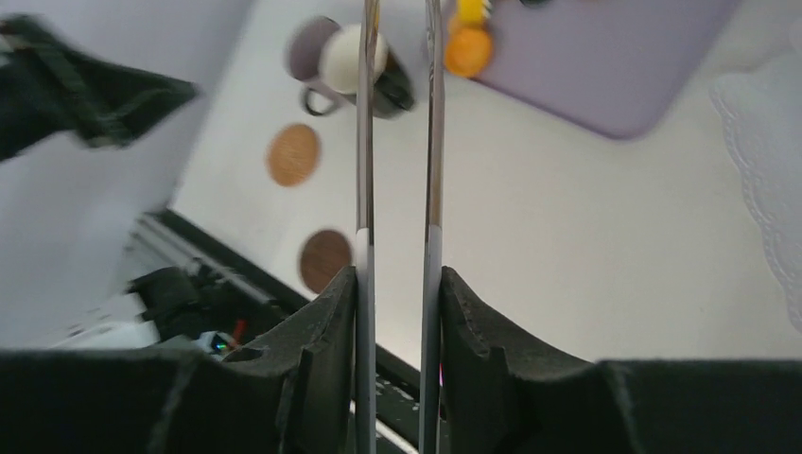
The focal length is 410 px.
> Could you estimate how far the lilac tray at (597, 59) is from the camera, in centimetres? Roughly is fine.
The lilac tray lies at roughly 46 cm from the camera.
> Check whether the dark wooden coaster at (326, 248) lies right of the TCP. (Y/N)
N
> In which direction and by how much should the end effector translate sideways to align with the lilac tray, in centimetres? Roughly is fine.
Taken left-right from the claw, the lilac tray is located 22 cm right.
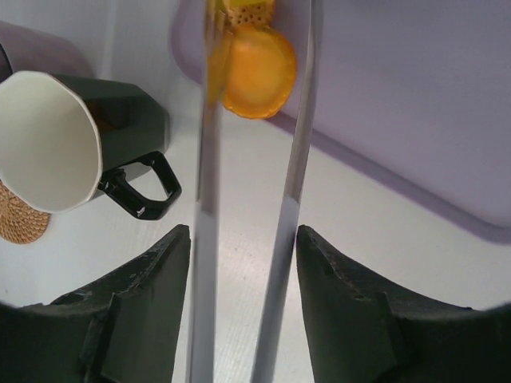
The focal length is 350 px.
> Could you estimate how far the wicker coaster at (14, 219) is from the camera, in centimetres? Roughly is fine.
The wicker coaster at (14, 219) lies at roughly 37 cm from the camera.
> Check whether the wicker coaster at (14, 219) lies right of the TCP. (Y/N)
N
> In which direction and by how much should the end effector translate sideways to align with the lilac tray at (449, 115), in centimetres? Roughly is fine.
Taken left-right from the claw, the lilac tray is located 14 cm right.
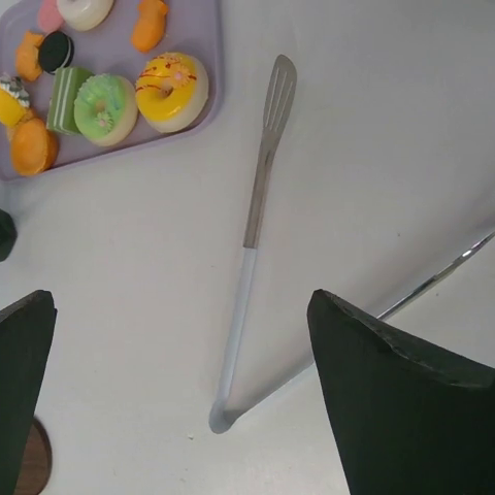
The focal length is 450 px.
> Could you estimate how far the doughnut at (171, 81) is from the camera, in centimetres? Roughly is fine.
The doughnut at (171, 81) lies at roughly 38 cm from the camera.
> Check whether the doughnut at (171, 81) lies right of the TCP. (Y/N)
N
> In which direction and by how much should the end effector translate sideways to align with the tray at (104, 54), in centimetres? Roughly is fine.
Taken left-right from the claw, the tray at (104, 54) is located 8 cm left.
